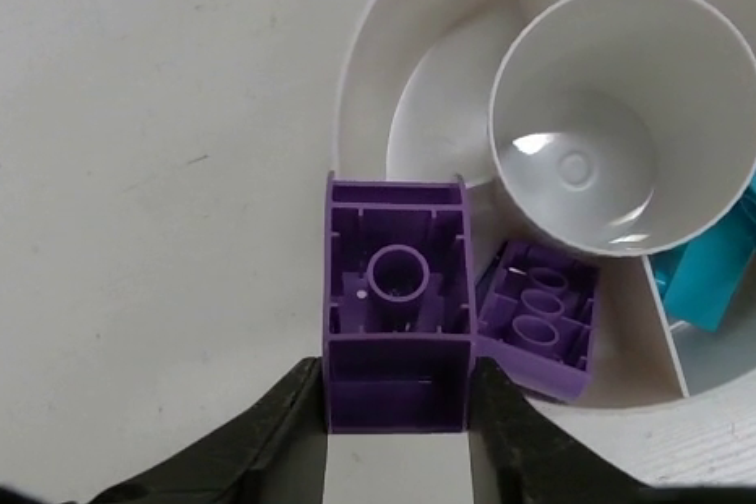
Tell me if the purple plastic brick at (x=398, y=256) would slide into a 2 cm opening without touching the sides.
no

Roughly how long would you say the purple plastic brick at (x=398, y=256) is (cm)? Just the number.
5.7

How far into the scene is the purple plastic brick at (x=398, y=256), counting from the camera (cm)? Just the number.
14.2

